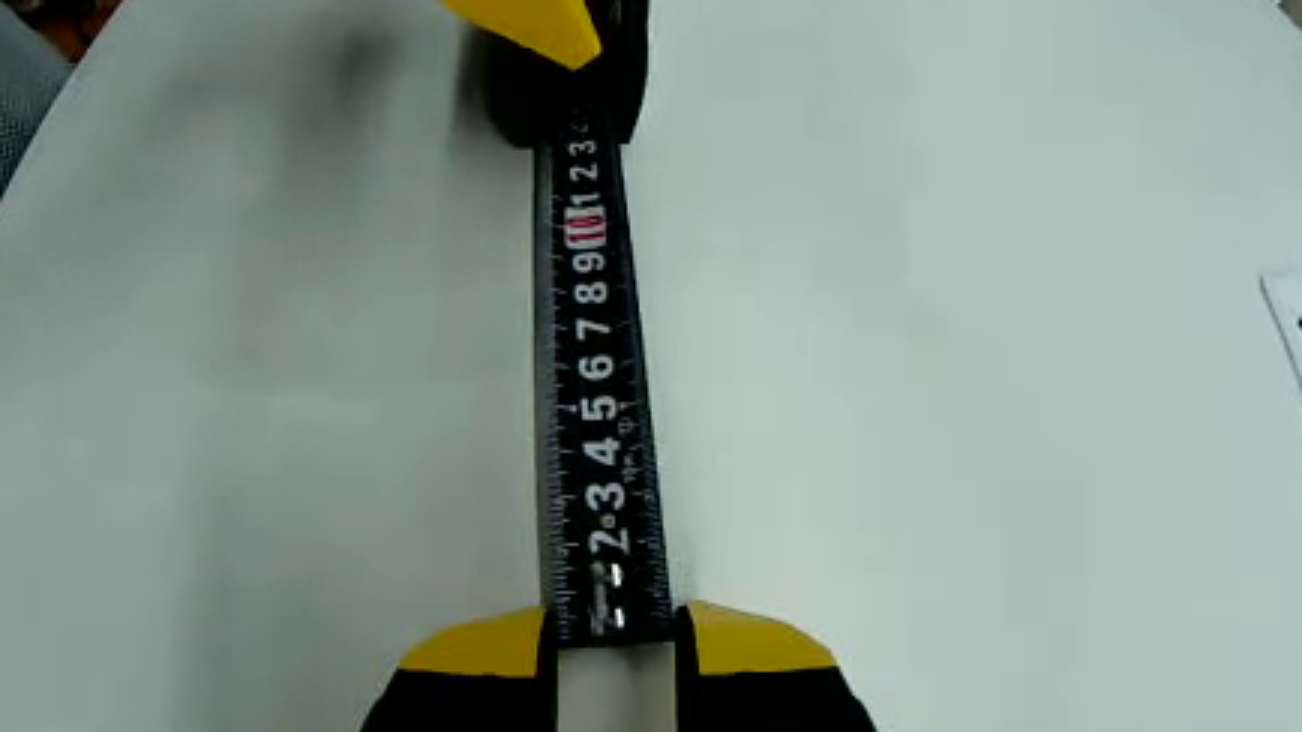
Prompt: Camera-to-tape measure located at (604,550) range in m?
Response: It's roughly 0.117 m from the lens.

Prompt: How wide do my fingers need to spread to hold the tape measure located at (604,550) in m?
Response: Just about 0.023 m.

